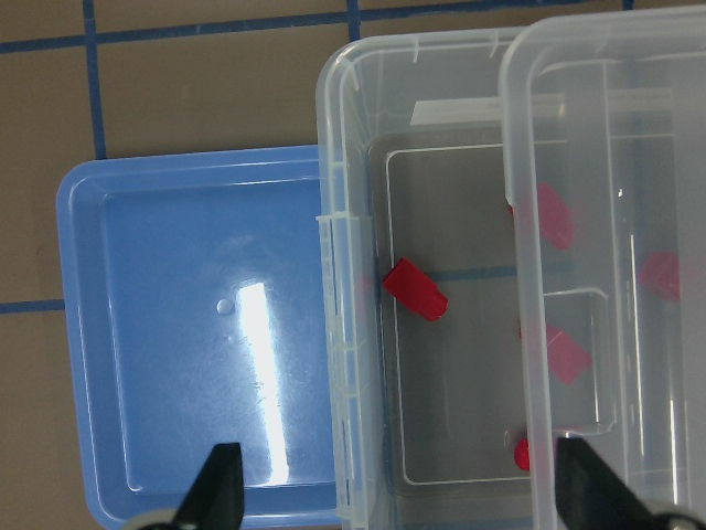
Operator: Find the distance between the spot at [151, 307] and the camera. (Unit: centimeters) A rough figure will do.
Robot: 47 cm
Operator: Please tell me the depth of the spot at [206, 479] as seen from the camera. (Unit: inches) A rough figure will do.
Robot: 5 in
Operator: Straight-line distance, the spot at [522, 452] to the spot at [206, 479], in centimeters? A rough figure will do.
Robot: 39 cm
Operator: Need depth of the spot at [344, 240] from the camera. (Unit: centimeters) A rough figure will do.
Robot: 30 cm
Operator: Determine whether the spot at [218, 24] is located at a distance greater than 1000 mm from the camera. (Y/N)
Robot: N
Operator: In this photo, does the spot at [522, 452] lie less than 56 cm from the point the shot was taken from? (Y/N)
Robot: Y
